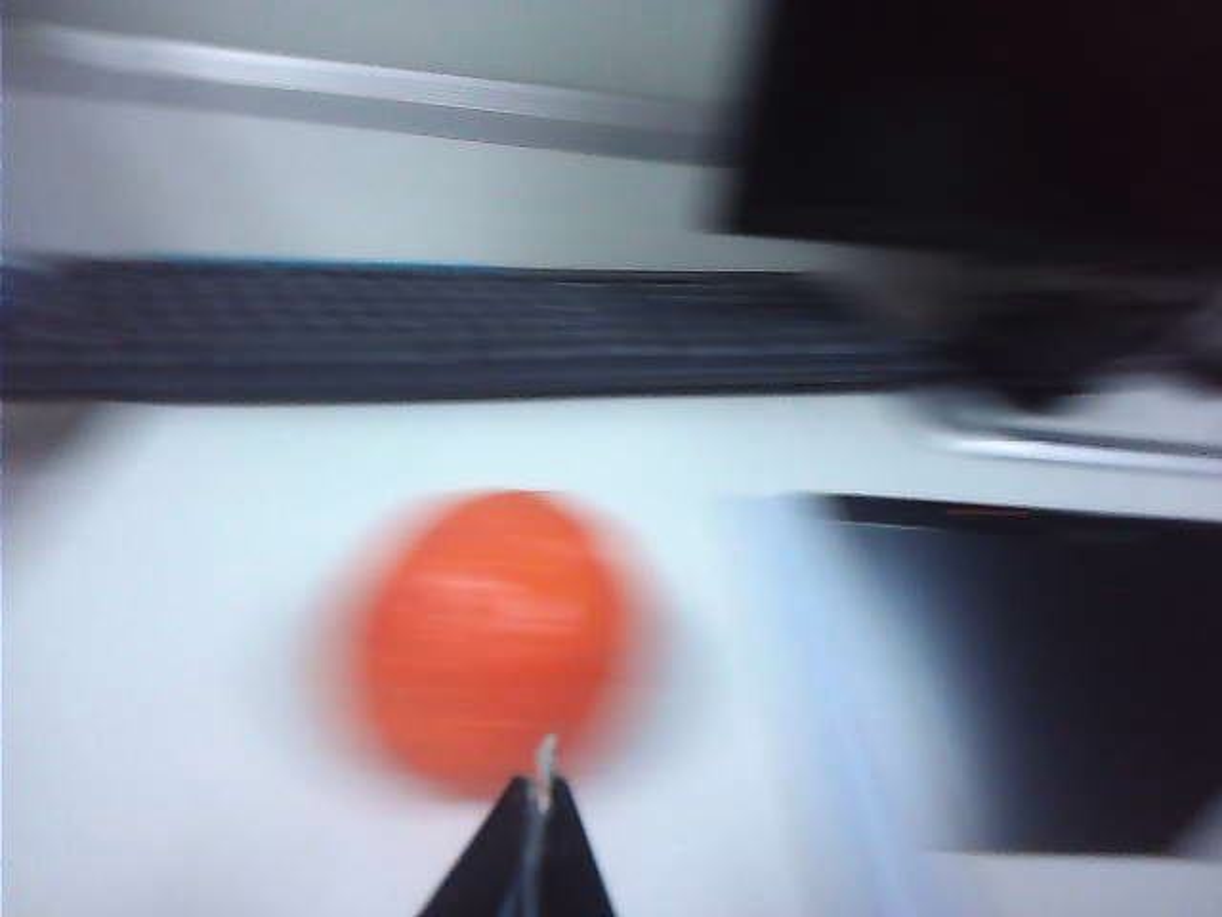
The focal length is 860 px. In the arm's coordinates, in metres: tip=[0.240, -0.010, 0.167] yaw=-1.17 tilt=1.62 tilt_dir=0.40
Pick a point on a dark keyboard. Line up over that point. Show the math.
Dark keyboard: at (422, 331)
Spot straight below the gripper: below the picture
Gap right in the picture ~ -0.081 m
Gap up in the picture ~ 0.314 m
Picture right, in the arm's axes = (cos(yaw), sin(yaw)) = (cos(-1.17), sin(-1.17)) = (0.390, -0.921)
Picture up, in the arm's axes = (-sin(yaw), cos(yaw)) = (0.921, 0.390)
Move = gap right * picture right + gap up * picture up = -0.081 * (0.390, -0.921) + 0.314 * (0.921, 0.390) = (0.258, 0.197) m
Target = tip + move = (0.240, -0.010) + (0.258, 0.197) = (0.498, 0.187) m
Length of the move = sqrt(0.258**2 + 0.197**2) = 0.325 m
Lined up to begin with (within 0.02 m)? 0.325 >= 0.02, so no
